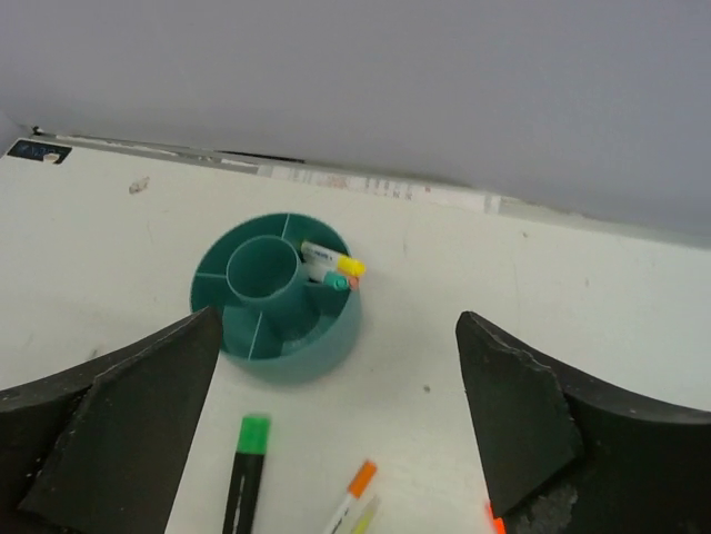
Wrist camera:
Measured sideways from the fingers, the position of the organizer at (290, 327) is two inches left.
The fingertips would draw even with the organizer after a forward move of five inches.
